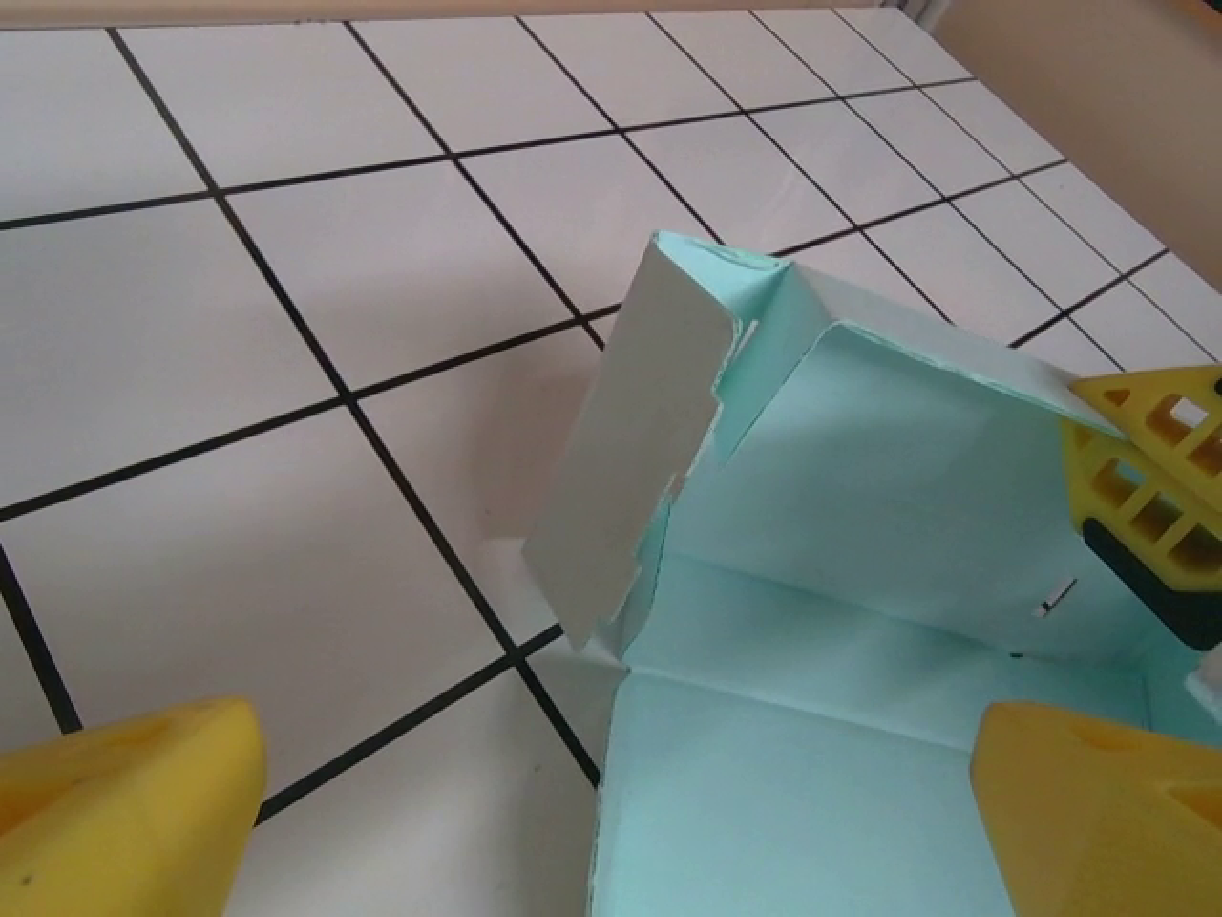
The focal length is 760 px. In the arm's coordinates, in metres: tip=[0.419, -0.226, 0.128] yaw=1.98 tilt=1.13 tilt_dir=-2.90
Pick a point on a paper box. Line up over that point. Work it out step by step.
Paper box: at (808, 516)
Going straight down, the gripper lands at: (451, 876)
Gap right in the image: about 0.091 m
Gap up in the image: about 0.098 m
Image right, in the arm's axes = (cos(yaw), sin(yaw)) = (cos(1.98), sin(1.98)) = (-0.398, 0.917)
Image up, in the arm's axes = (-sin(yaw), cos(yaw)) = (-0.917, -0.398)
Move = gap right * image right + gap up * image up = 0.091 * (-0.398, 0.917) + 0.098 * (-0.917, -0.398) = (-0.126, 0.044) m
Target = tip + move = (0.419, -0.226) + (-0.126, 0.044) = (0.293, -0.182) m
Distance to move = sqrt((-0.126)^2 + 0.044^2) = 0.133 m
Lined up to begin with (within 0.02 m)? 0.133 >= 0.02, so no
